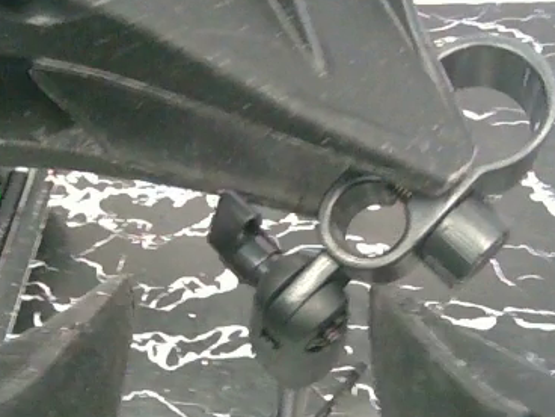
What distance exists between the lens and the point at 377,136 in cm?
9.9

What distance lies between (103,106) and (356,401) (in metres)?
0.353

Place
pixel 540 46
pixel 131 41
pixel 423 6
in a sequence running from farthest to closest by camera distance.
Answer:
pixel 423 6 > pixel 540 46 > pixel 131 41

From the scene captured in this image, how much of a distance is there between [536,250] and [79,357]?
43.4 cm

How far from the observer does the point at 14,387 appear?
0.258ft

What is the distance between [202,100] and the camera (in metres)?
0.090

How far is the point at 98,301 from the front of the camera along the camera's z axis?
0.121m

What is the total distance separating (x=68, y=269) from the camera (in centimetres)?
49.0

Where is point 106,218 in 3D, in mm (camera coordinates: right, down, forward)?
(-150, 9, 514)

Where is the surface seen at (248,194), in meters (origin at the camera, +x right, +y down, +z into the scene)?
(-0.006, -0.003, 0.128)

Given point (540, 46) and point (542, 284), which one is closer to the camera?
point (542, 284)

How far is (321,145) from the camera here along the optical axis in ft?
0.324

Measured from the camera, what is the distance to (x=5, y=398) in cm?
7.5

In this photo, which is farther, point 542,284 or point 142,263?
point 142,263

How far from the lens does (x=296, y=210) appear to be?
0.134 meters

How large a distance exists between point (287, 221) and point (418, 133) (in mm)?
395

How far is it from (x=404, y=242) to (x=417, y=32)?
39mm

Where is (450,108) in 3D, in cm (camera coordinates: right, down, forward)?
(3.2, -1.8, 10.9)

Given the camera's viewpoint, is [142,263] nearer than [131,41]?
No

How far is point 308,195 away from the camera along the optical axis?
0.443ft

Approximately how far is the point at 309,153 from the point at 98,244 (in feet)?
1.314

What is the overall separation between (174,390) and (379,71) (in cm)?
37.6

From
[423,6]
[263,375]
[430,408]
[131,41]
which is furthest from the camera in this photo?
[423,6]
